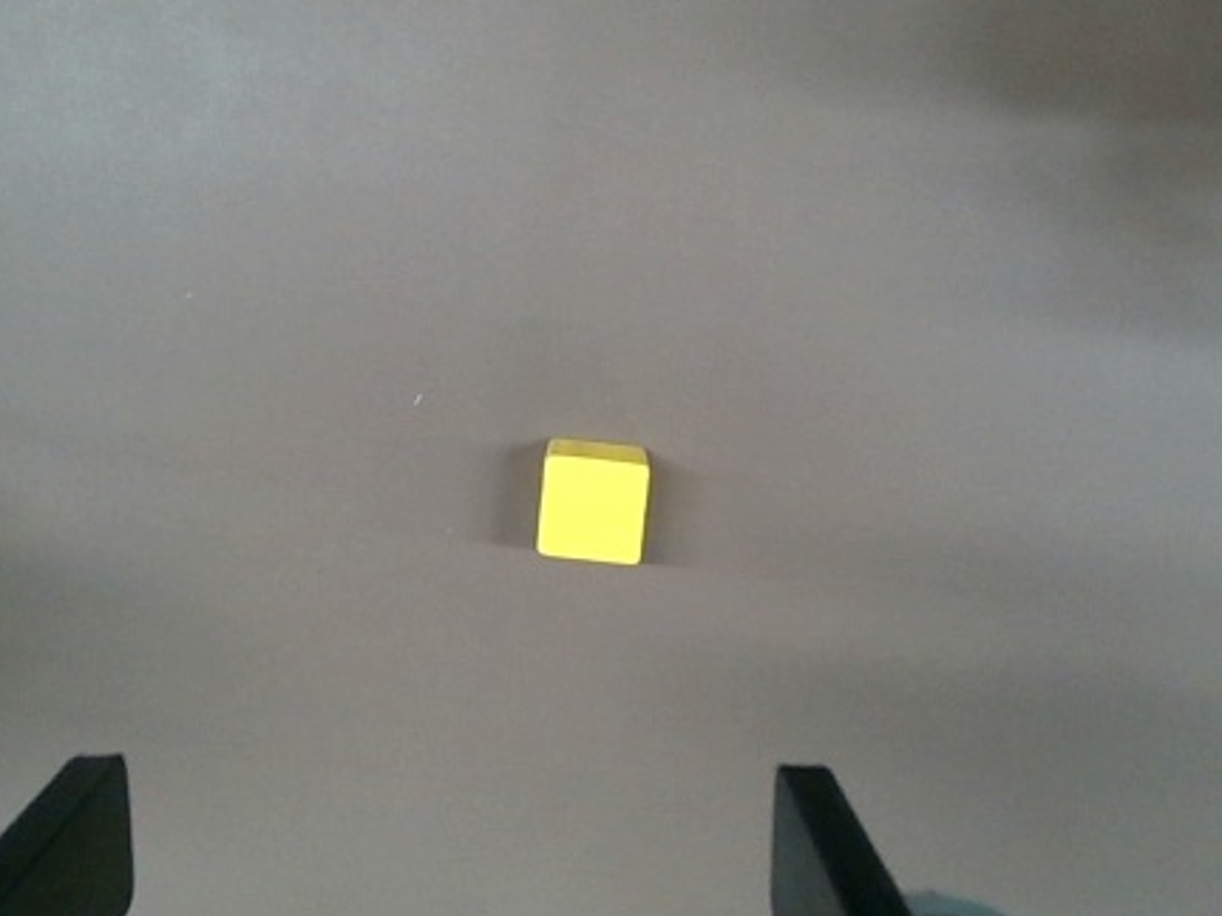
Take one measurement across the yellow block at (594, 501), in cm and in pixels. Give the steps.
Physical size ~ 4.8 cm
Opposite edges: (544, 496), (645, 506)
Size in the image = sqrt((645 - 544)**2 + (506 - 496)**2) = 101 px
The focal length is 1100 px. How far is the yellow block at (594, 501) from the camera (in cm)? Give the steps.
Depth = focal length * physical size / size in the image = 1100 * 4.8 / 101 = 52.3 cm
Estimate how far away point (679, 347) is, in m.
0.557
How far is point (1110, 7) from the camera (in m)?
0.521
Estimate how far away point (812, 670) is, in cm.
57.5
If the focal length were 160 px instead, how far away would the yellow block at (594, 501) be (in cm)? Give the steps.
Depth = focal length * physical size / size in the image = 160 * 4.8 / 101 = 7.6 cm
